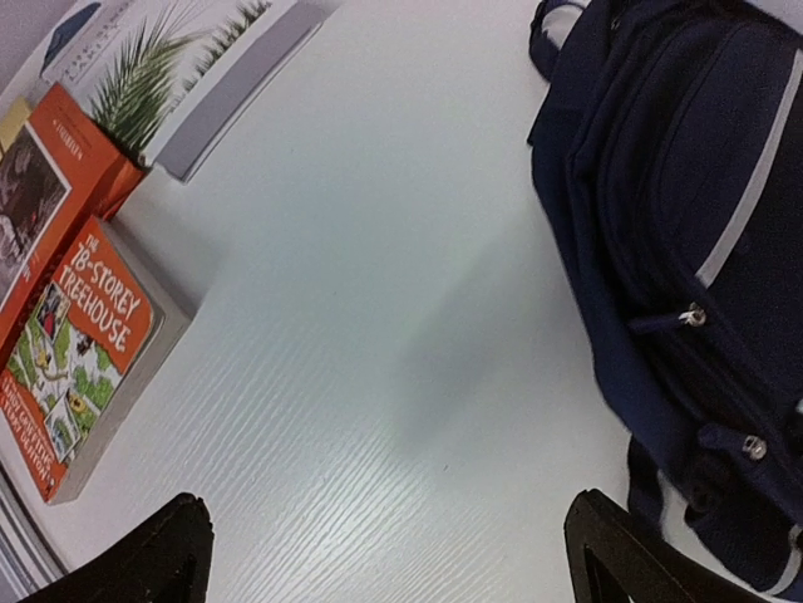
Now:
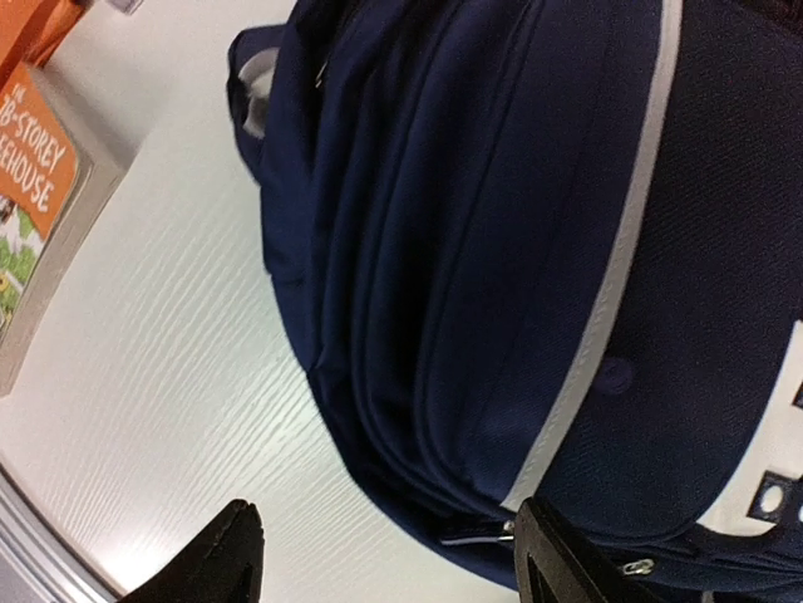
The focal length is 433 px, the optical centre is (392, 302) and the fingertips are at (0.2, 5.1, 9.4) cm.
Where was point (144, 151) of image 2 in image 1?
[206, 306]
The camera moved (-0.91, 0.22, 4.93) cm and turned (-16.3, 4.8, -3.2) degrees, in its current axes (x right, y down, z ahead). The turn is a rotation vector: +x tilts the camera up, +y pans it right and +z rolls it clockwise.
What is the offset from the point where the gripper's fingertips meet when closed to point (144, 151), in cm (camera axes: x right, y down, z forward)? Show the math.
Match in image 1: (206, 306)
Lens distortion: too large to triangulate
Estimated depth: about 20.3 cm
Right of the camera: about -13.7 cm
Down from the camera: about -8.4 cm
From the fingertips = (right, down, depth) - fingertips = (-13.7, -8.4, 20.3) - (0.2, 5.1, 9.4) = (-13.9, -13.5, 10.9) cm
Between the fingers? no
